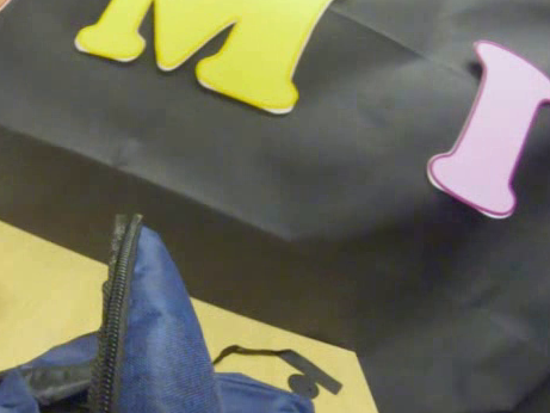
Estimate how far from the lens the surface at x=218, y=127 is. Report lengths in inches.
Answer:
23.6 in
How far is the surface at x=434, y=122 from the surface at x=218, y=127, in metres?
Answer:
0.340 m
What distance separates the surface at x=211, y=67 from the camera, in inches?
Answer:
22.7 in
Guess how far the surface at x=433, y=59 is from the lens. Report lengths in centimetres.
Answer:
56.6 cm
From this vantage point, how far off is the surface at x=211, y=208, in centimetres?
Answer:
62.3 cm
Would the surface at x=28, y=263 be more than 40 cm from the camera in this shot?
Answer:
yes
